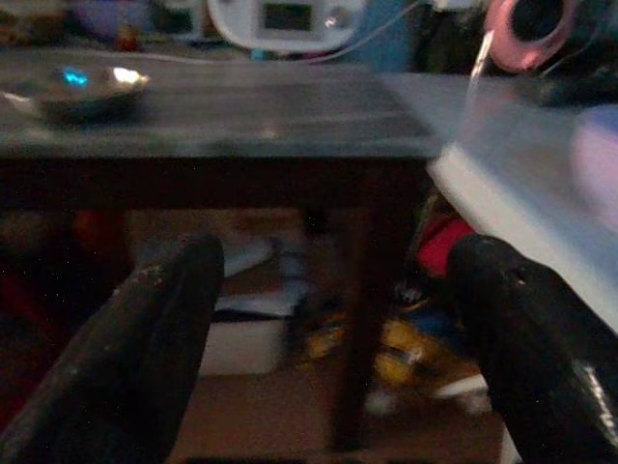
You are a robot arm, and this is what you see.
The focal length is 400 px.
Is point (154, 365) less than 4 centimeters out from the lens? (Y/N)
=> N
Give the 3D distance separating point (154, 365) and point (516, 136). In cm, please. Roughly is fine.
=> It comes to 47 centimeters.
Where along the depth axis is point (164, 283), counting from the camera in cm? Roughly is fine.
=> I'd say 7 centimeters.
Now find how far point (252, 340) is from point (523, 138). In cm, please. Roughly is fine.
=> About 67 centimeters, straight-line.
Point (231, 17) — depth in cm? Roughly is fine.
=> 65 centimeters.
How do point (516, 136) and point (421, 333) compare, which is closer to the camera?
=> Point (516, 136), by the look of it.
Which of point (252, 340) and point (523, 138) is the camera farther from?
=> Point (252, 340) is deeper.
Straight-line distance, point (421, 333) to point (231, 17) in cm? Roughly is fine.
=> Around 71 centimeters.
